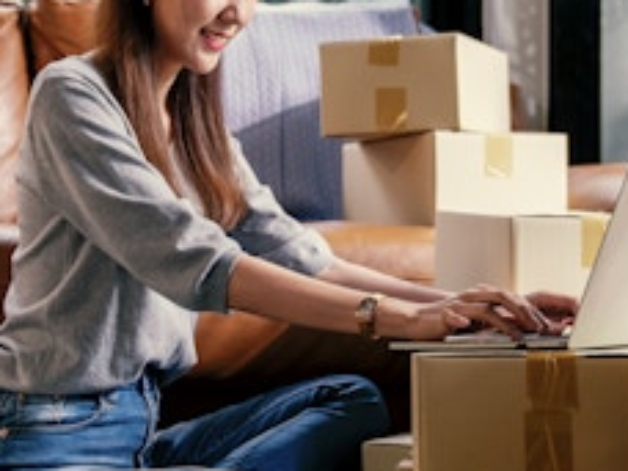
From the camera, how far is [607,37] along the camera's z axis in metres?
3.92

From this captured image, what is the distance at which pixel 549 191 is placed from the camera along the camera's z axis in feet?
10.1

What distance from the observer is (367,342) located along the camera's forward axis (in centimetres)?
272

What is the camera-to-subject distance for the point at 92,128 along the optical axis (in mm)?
2168

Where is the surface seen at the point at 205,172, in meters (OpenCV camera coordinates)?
(-0.14, -0.08, 2.39)

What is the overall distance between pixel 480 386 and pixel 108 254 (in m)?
0.49

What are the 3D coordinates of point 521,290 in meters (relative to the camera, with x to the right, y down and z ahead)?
(0.27, 0.07, 2.41)

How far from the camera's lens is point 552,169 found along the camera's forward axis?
3.07 m

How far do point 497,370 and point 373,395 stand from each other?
60cm

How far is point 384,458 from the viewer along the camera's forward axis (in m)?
2.45

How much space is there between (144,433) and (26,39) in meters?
1.37

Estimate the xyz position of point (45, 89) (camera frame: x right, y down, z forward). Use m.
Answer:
(-0.32, -0.17, 2.22)

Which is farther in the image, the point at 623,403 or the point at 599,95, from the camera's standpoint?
the point at 599,95

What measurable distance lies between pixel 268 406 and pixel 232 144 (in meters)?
0.35

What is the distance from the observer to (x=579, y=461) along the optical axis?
1.97 meters

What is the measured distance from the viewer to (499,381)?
6.45 feet

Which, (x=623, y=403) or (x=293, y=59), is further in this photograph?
(x=293, y=59)

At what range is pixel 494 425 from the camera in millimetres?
1964

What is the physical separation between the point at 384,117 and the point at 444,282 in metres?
0.52

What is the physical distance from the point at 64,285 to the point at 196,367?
1.49 ft
